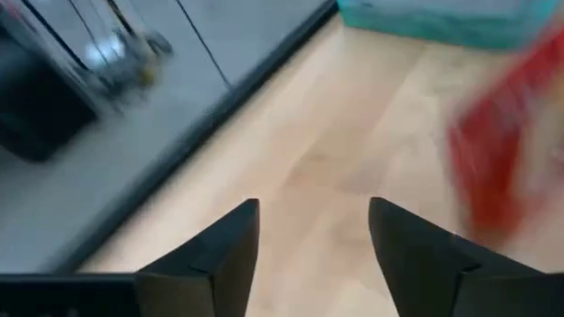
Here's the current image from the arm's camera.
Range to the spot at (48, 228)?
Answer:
154.6 cm.
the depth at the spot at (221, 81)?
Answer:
205.2 cm.
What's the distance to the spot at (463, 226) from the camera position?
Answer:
21.0 cm.
